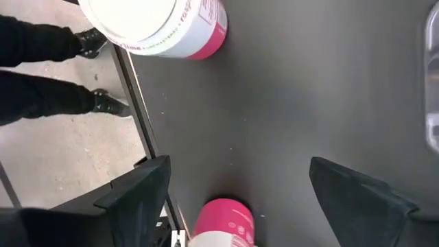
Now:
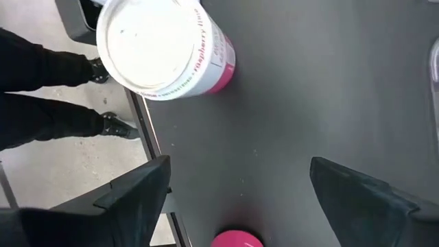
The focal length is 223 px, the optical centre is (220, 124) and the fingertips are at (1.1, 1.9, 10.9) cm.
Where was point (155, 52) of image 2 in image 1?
out of view
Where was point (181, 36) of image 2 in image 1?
out of view
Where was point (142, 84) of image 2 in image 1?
[124, 35]
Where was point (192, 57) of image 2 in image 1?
[177, 4]
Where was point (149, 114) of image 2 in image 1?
[138, 82]
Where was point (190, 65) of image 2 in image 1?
[176, 13]
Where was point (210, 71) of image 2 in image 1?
[198, 25]
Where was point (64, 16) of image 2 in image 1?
out of view
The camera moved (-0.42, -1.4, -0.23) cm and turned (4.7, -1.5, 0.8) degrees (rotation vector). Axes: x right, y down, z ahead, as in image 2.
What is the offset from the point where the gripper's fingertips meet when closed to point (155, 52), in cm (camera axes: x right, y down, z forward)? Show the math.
In image 1: out of view, so can't triangulate
Estimated depth ~ 11.7 cm
Right of the camera = (x - centre x) * depth / focal length = (155 - 220) * 11.7 / 223 = -3.4 cm
Down from the camera = (y - centre y) * depth / focal length = (52 - 124) * 11.7 / 223 = -3.8 cm
Offset = (right, down, depth) - fingertips = (-3.4, -3.8, 11.7) - (1.1, 1.9, 10.9) = (-4.5, -5.7, 0.8) cm
If I closed now, would that point be between the fingertips? no
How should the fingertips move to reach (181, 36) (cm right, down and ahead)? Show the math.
In image 1: out of view, so can't triangulate
Estimated depth ~ 11.5 cm
Right of the camera = (x - centre x) * depth / focal length = (181 - 220) * 11.5 / 223 = -2.0 cm
Down from the camera = (y - centre y) * depth / focal length = (36 - 124) * 11.5 / 223 = -4.5 cm
Offset = (right, down, depth) - fingertips = (-2.0, -4.5, 11.5) - (1.1, 1.9, 10.9) = (-3.1, -6.4, 0.6) cm
If I closed now, would that point be between the fingertips? no
